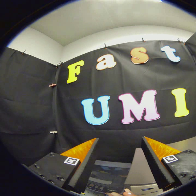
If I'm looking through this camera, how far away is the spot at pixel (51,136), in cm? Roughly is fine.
92 centimeters.
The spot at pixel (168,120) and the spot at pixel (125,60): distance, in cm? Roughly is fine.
79 centimeters.
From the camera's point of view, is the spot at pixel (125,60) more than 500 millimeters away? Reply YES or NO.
YES.
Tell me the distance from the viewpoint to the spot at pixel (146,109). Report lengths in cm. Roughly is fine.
65 centimeters.
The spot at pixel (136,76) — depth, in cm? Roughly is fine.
74 centimeters.
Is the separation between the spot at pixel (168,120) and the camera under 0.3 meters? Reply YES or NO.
NO.
